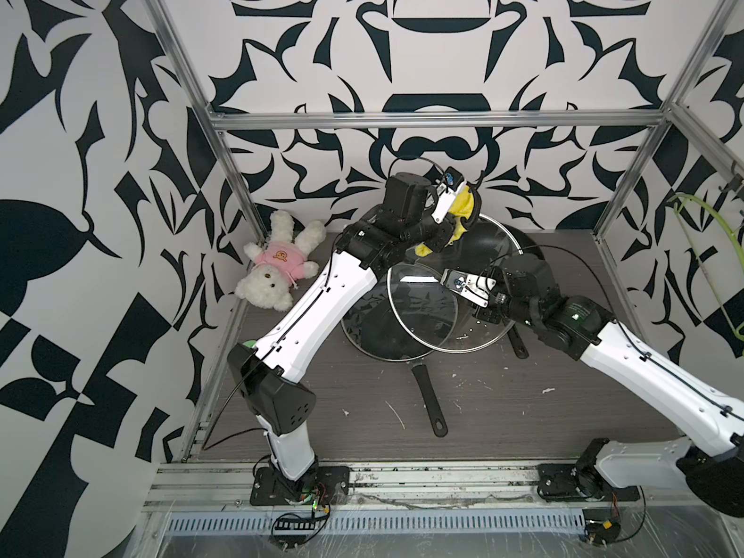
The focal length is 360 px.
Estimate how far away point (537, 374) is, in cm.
92.6
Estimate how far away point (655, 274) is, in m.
1.004
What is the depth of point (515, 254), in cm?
56.2
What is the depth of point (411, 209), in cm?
54.4
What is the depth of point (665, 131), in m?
0.959
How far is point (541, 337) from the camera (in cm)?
53.8
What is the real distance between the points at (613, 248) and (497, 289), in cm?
83.4
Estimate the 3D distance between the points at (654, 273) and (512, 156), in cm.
52.2
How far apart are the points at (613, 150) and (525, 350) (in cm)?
66.3
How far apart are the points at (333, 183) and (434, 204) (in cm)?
57.2
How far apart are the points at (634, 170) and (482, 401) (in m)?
0.805
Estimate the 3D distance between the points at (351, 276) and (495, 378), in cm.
57.6
